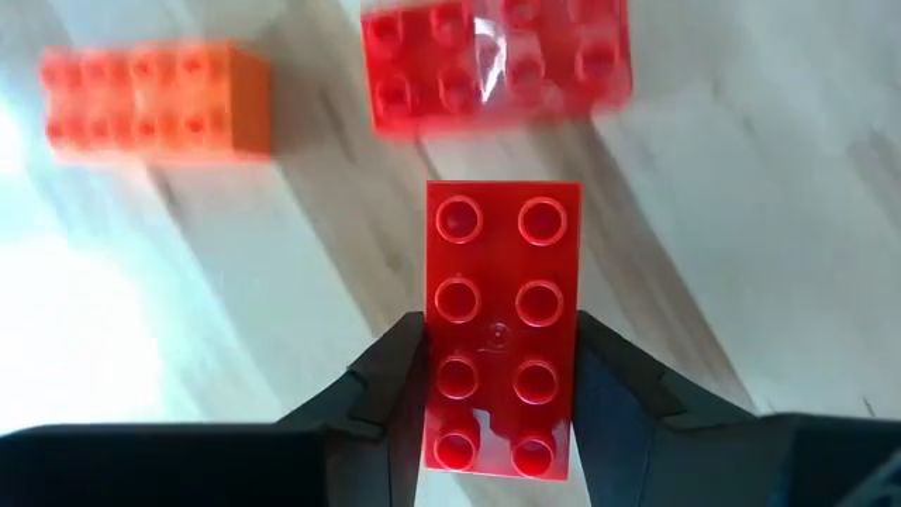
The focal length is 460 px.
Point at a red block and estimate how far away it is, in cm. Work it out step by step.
Location: (501, 234)
Endpoints: (498, 474), (503, 183)
Apparent size = √((503 − 498)² + (474 − 183)²) = 291 px
Real size ≈ 6.0 cm
Depth = focal length × real size / apparent size = 460 × 6.0 / 291 = 9.5 cm
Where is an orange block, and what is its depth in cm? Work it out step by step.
Location: (161, 103)
Endpoints: (46, 107), (269, 101)
Apparent size = √((269 − 46)² + (107 − 101)²) = 223 px
Real size ≈ 6.6 cm
Depth = focal length × real size / apparent size = 460 × 6.6 / 223 = 13.6 cm
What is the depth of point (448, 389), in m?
0.092
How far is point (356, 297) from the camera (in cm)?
14.7
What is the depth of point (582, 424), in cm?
8.7
